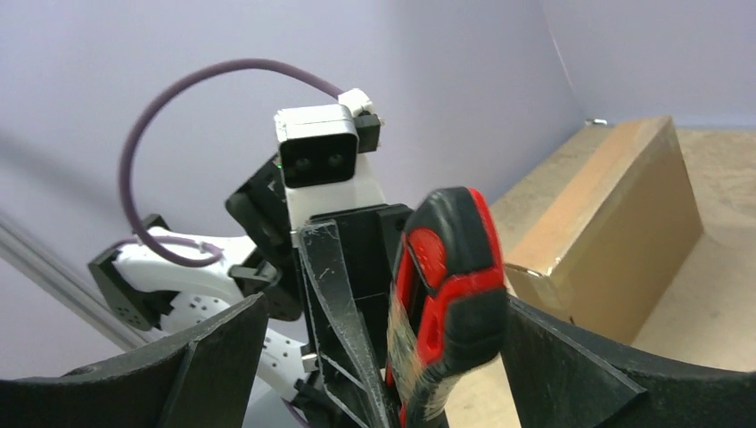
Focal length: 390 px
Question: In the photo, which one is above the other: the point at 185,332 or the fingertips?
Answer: the fingertips

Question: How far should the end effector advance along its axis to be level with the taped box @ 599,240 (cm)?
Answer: around 17.0 cm

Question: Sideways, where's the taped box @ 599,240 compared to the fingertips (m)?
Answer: 0.220 m right

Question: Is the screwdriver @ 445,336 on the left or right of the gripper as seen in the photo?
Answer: right

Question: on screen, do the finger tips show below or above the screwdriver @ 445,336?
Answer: above

